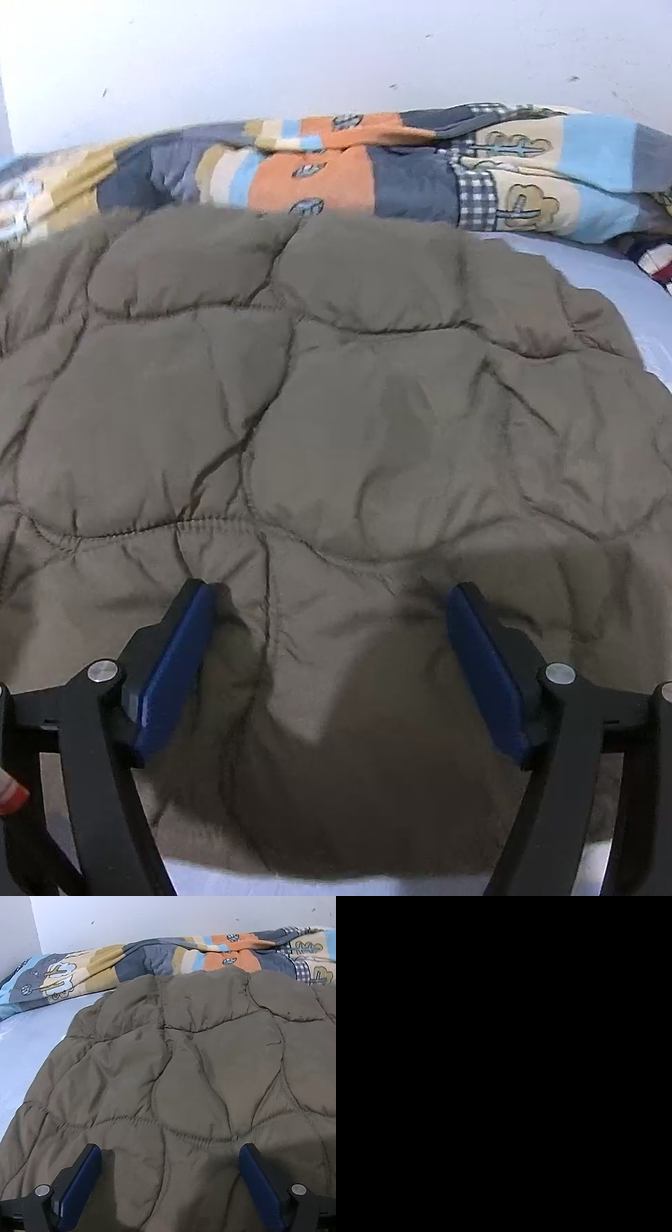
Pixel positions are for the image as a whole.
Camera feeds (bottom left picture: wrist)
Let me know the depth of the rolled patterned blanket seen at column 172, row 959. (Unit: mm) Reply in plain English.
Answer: Its depth is about 578 millimetres.
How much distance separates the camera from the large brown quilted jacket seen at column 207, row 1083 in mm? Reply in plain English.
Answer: Around 141 millimetres.
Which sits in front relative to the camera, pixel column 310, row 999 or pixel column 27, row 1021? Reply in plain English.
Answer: It looks like pixel column 310, row 999 is nearer.
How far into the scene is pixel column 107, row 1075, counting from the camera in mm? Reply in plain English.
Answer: The camera is 168 millimetres from pixel column 107, row 1075.
